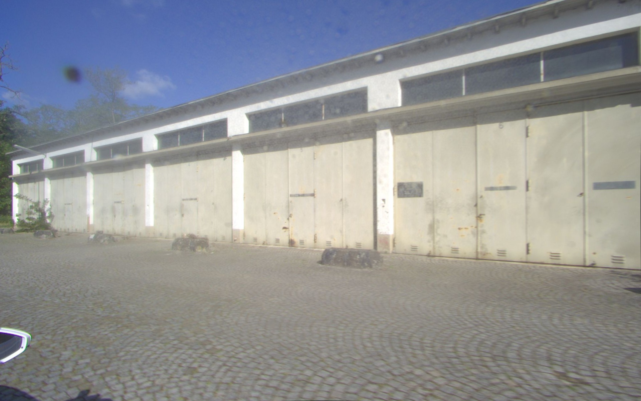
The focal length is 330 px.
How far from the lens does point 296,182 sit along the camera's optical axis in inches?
446

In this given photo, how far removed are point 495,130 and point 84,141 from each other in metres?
21.6

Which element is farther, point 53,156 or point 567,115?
point 53,156

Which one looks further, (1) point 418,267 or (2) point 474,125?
(2) point 474,125

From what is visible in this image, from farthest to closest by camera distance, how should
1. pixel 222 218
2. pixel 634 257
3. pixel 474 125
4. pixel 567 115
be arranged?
pixel 222 218 → pixel 474 125 → pixel 567 115 → pixel 634 257

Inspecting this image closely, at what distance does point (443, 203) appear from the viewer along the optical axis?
8712mm

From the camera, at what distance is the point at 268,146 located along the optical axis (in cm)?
1198

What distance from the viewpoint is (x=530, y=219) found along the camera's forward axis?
7.71 metres

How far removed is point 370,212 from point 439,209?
199 cm

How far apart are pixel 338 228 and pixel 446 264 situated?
11.4 feet

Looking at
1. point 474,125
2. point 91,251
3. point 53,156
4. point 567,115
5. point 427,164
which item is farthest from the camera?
point 53,156

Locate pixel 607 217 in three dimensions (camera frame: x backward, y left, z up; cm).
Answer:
(-698, -610, -22)

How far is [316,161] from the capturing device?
35.7ft

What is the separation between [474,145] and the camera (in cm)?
834

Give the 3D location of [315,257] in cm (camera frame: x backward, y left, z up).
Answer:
(-938, 15, -141)

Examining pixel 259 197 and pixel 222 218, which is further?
pixel 222 218

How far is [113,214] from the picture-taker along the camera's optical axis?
17890 mm

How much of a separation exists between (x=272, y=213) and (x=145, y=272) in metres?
5.09

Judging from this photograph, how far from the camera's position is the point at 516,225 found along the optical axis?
785 cm

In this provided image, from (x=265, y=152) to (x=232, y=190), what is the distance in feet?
6.95

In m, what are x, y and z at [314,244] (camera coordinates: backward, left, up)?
(-10.89, 0.22, -1.20)

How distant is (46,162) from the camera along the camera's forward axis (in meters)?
22.5

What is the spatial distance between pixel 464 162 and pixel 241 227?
818 cm
